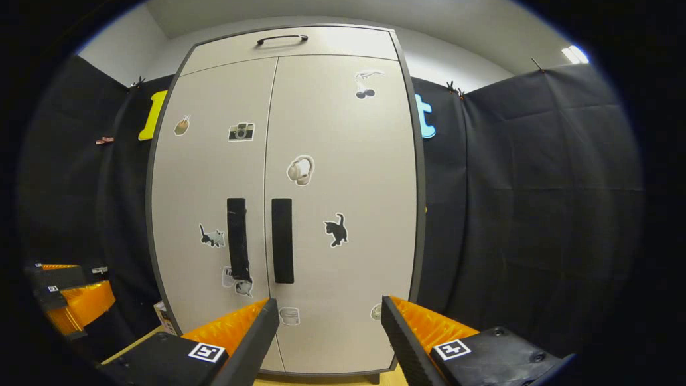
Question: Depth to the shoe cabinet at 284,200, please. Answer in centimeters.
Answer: It's about 30.2 centimeters away.

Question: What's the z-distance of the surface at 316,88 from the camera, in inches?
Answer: Around 13.7 inches.

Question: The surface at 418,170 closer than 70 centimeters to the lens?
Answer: yes

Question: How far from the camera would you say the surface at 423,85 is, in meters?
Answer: Approximately 0.988 meters.

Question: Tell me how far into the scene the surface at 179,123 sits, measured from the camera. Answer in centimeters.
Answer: Estimated at 31.4 centimeters.

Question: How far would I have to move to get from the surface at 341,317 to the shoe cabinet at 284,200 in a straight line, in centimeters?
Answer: Roughly 27.2 centimeters in a straight line.

